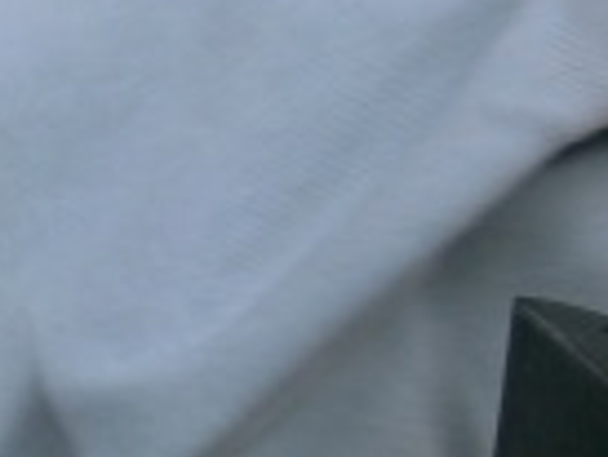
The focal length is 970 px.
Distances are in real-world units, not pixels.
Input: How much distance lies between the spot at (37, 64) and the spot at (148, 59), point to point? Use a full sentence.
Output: Measured in 3D, the distance from the spot at (37, 64) to the spot at (148, 59) is 15 mm.
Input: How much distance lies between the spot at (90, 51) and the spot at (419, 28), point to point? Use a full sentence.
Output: Measured in 3D, the distance from the spot at (90, 51) to the spot at (419, 28) is 42 mm.
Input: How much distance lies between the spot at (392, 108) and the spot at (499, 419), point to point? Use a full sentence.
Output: Measured in 3D, the distance from the spot at (392, 108) to the spot at (499, 419) is 37 mm.
